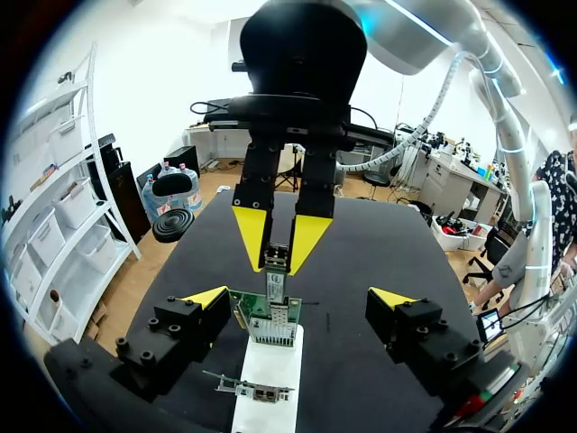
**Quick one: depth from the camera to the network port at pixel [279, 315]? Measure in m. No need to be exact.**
I'd estimate 0.16 metres.

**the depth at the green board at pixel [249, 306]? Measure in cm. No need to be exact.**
Maybe 16 centimetres.

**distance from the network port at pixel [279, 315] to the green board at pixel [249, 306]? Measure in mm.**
roughly 30 millimetres

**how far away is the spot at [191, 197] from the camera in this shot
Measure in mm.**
1674 millimetres.

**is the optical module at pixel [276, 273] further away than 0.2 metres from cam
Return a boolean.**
False

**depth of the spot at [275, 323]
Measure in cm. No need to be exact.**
The spot at [275, 323] sits about 18 centimetres away.

